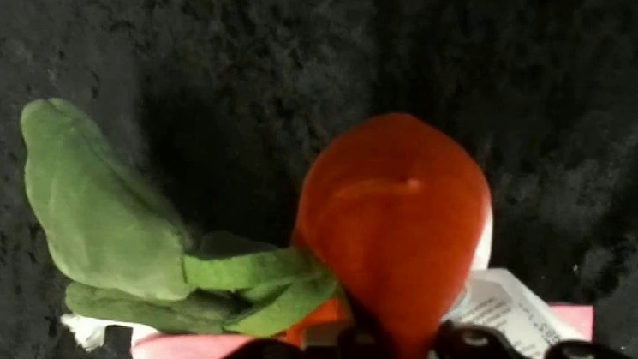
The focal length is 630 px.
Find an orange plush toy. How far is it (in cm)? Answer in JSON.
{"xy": [394, 206], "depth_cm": 16.4}
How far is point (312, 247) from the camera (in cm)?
17.7
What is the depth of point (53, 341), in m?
0.359
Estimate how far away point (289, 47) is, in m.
0.262
